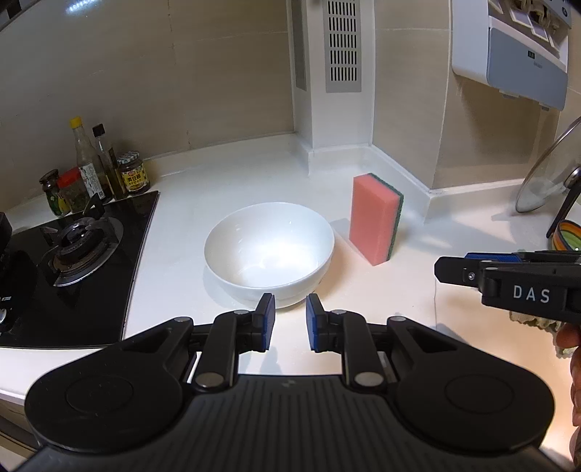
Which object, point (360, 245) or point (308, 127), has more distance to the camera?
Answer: point (308, 127)
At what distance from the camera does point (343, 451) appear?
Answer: around 4.0 centimetres
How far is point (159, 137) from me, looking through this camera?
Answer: around 59.9 centimetres
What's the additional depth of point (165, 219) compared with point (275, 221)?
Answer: around 10.9 centimetres
